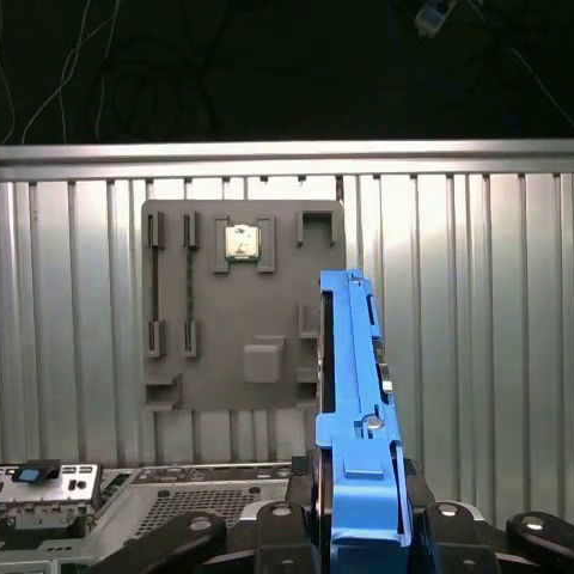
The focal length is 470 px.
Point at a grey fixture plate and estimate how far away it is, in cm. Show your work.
Position in the image: (239, 304)
Endpoints: (243, 200), (243, 409)
Size in pixels = 409 − 200 = 209 px
Actual size ≈ 21.8 cm
Depth = focal length × actual size / size in pixels = 470 × 21.8 / 209 = 49.0 cm
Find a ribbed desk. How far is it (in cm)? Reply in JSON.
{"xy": [545, 359], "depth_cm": 52.0}
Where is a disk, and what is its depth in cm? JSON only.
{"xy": [352, 395], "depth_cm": 15.3}
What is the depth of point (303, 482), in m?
0.127
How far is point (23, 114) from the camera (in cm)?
130.2
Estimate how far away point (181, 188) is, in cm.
49.5
